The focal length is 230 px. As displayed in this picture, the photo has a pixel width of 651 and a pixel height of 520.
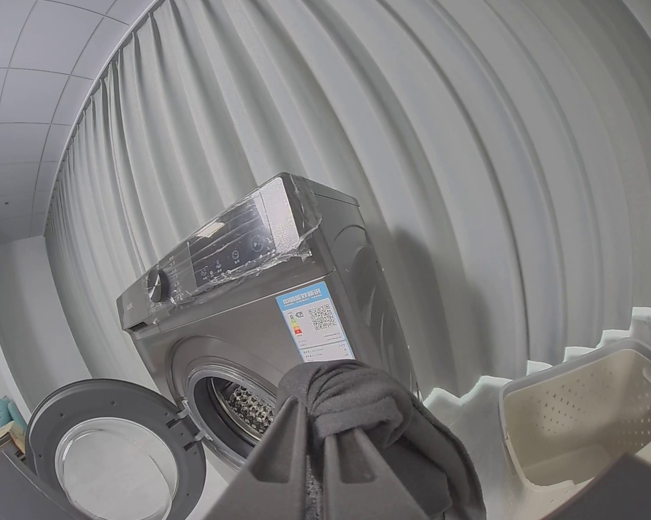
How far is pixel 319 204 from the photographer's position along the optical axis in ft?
0.949

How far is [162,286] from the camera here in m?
0.322

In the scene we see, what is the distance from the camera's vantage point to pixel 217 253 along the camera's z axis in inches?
11.06

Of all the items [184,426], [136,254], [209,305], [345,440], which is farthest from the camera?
[136,254]

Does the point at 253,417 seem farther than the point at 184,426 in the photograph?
Yes

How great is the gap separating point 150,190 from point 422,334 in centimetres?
149.6

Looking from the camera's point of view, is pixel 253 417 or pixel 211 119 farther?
pixel 211 119

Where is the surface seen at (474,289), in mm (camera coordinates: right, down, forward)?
(534, 100, 728)

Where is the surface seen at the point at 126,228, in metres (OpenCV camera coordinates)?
(-1.259, -0.226, 1.130)

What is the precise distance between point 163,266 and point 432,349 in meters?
0.891

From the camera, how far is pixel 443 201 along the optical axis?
2.378ft

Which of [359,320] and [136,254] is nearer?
[359,320]

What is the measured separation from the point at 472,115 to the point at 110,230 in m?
2.079

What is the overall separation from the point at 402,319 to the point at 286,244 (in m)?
0.676

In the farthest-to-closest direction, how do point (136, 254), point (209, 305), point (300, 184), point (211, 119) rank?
1. point (136, 254)
2. point (211, 119)
3. point (209, 305)
4. point (300, 184)

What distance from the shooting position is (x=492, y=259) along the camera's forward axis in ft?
2.151

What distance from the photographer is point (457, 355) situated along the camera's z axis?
716mm

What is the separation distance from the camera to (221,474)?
473 mm

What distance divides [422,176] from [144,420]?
1036mm

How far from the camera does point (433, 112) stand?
2.071 ft

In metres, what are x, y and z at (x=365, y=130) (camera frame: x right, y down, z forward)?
(0.138, -0.437, 0.708)

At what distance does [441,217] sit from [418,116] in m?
0.352

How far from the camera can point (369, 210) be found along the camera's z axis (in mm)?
773
